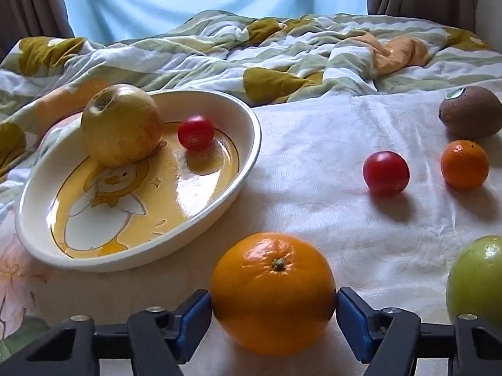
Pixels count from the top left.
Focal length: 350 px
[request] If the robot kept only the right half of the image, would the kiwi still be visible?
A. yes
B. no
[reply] A.
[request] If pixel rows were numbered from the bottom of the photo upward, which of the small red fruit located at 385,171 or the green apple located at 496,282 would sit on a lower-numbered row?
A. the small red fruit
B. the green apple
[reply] B.
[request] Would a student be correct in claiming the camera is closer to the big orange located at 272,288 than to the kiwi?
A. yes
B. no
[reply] A.
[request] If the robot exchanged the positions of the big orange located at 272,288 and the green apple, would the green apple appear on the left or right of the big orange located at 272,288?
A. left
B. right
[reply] A.
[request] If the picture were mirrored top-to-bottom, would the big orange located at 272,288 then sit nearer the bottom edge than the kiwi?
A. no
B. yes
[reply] A.
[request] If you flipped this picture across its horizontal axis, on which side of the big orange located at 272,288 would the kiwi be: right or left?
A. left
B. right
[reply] B.
